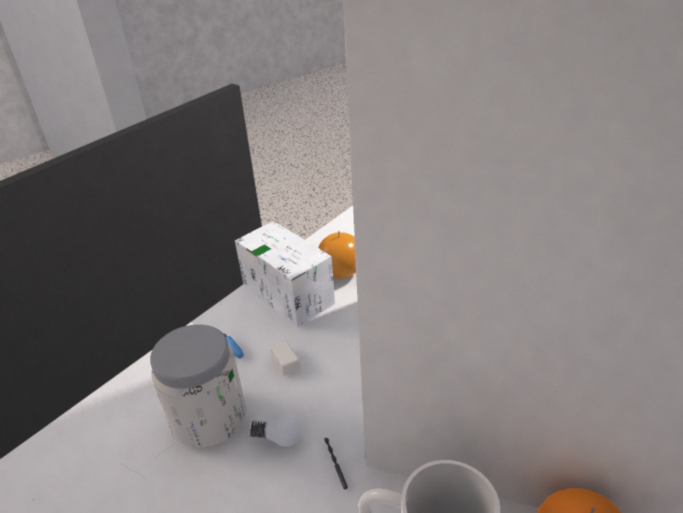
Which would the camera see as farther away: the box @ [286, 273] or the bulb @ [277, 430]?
the box

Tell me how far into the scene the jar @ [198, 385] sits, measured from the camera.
53.3 cm

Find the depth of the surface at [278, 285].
70.7 cm

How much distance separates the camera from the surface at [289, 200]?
269.9 cm

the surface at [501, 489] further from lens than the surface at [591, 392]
yes

